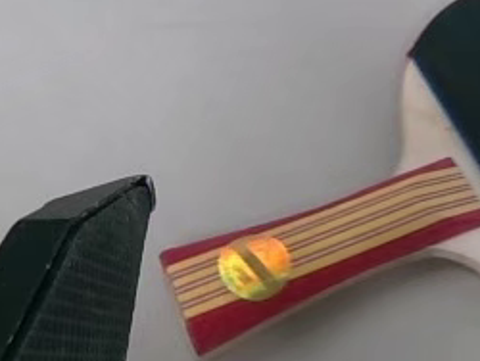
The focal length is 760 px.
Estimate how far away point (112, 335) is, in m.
0.089
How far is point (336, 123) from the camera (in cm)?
24.9
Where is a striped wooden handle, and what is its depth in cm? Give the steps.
Pixel: (287, 262)
Edges: (179, 305), (467, 182)
Size in the image = sqrt((467 - 179)^2 + (305 - 182)^2) = 313 px
Physical size: about 8.9 cm
Distance = focal length * physical size / size in the image = 760 * 8.9 / 313 = 21.6 cm
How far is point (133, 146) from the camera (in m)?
0.239
